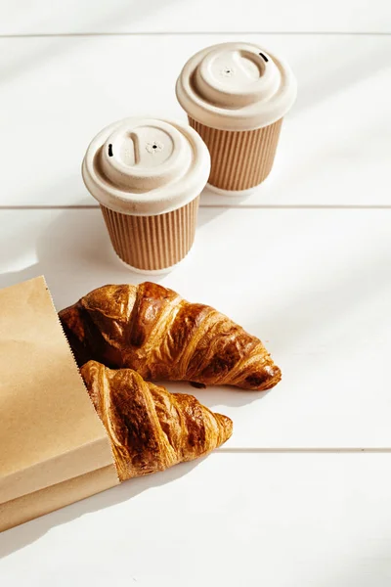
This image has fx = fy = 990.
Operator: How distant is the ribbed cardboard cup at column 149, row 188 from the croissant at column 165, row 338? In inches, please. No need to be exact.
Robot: I get 4 inches.
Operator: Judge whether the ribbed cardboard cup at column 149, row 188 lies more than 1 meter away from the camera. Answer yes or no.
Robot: No
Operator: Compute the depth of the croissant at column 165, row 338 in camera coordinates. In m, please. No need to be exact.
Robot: Somewhere near 0.64 meters.
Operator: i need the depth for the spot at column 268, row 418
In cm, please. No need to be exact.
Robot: The spot at column 268, row 418 sits about 65 centimeters away.
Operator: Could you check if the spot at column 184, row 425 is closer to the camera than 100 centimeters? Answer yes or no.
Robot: Yes
